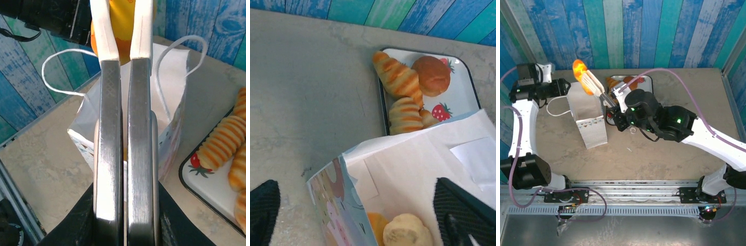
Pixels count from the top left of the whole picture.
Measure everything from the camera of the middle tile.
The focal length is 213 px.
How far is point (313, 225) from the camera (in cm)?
33.1
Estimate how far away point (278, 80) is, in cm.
39.6
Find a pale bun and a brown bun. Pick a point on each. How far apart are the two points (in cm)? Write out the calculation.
Pale bun: at (408, 233), depth ~ 26.8 cm
Brown bun: at (431, 75), depth ~ 45.7 cm
Offset in the image plane ~ 25.6 cm
Depth offset = 45.7 - 26.8 = 18.9 cm
Total distance = sqrt(offset in the image plane**2 + depth offset**2) = sqrt(25.6**2 + 18.9**2) = 31.8 cm
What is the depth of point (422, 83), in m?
0.461
